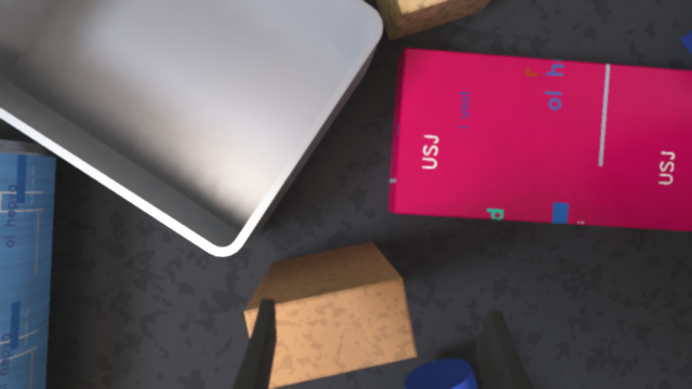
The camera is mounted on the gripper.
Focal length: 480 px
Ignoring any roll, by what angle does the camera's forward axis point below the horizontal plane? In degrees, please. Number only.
87
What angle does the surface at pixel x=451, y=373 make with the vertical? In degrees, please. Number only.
0
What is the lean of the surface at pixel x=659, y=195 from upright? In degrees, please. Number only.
90
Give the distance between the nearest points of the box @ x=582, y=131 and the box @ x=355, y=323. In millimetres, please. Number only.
17
